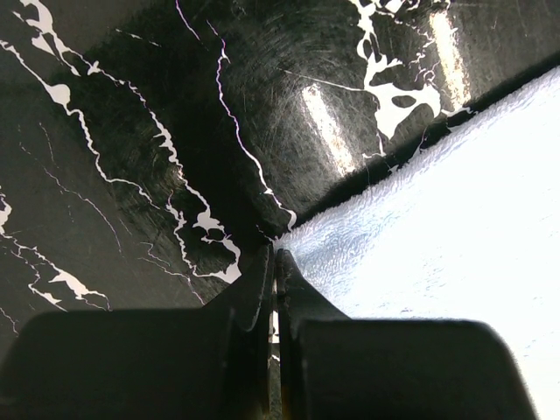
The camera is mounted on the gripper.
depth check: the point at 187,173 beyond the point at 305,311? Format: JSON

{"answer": true}

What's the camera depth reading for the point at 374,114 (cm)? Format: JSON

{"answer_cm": 13.5}

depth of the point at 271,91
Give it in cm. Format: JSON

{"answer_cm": 12.6}

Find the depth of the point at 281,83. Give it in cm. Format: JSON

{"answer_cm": 12.6}

